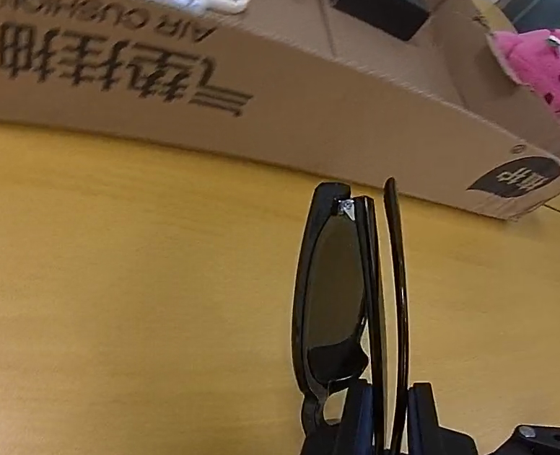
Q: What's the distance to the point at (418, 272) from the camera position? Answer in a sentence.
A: I'd estimate 0.261 m.
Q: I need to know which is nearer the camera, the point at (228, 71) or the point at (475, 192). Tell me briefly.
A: the point at (228, 71)
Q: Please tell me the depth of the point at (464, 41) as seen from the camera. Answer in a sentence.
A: It's roughly 0.442 m from the lens.
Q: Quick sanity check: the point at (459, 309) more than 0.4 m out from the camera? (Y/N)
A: N
